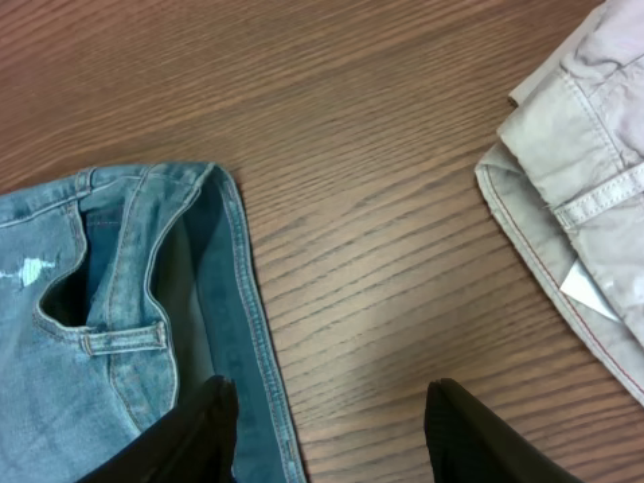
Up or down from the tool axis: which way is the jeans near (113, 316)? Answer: down
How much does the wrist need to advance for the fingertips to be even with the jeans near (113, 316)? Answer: 13.5 cm
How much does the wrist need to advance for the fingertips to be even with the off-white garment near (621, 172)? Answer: 12.5 cm
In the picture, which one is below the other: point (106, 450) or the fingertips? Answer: point (106, 450)
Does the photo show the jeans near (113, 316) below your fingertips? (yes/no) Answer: no
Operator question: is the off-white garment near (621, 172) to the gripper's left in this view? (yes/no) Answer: no
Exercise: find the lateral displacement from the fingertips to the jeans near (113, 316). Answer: 12.4 cm left
